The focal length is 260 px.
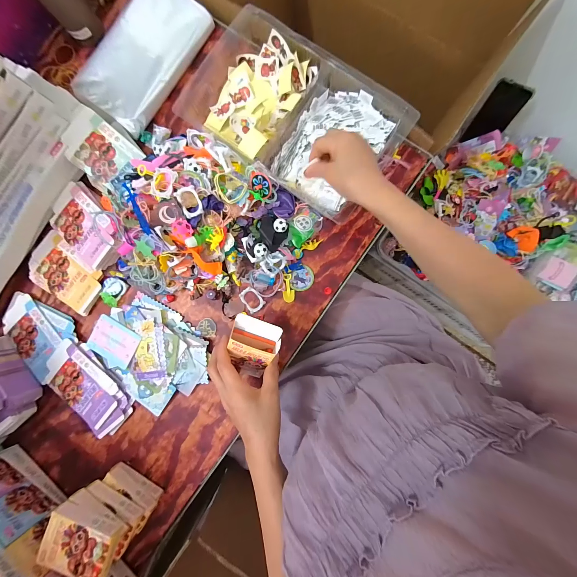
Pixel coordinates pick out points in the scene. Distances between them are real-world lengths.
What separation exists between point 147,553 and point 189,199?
1.952 feet

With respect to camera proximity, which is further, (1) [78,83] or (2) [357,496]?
(1) [78,83]

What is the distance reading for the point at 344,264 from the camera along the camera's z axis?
1.428ft

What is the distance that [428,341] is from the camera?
448mm

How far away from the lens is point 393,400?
0.816 feet

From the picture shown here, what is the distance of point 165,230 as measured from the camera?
0.404 meters

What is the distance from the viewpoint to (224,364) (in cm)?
34.4

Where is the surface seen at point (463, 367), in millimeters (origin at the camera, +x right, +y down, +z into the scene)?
(274, 123, 399)

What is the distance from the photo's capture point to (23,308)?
460 mm

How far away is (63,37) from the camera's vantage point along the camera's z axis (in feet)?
1.585

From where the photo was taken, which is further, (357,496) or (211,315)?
(211,315)

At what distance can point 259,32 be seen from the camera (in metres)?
0.425

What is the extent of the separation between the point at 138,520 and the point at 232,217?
481 millimetres

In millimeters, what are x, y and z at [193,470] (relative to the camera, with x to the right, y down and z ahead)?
(-162, 311, 436)

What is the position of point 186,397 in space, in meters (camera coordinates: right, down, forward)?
(-0.176, 0.189, 0.442)

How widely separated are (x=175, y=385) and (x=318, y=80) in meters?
0.558

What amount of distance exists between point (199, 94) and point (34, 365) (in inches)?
22.16

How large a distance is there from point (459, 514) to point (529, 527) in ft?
0.125

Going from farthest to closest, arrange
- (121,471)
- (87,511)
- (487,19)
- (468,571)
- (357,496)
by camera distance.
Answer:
(487,19), (121,471), (87,511), (357,496), (468,571)

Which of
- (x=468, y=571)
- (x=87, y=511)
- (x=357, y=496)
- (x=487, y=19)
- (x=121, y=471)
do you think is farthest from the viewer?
(x=487, y=19)

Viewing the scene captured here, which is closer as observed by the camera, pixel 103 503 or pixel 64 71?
pixel 103 503

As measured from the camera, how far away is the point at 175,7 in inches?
17.22

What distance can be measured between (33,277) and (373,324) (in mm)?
626
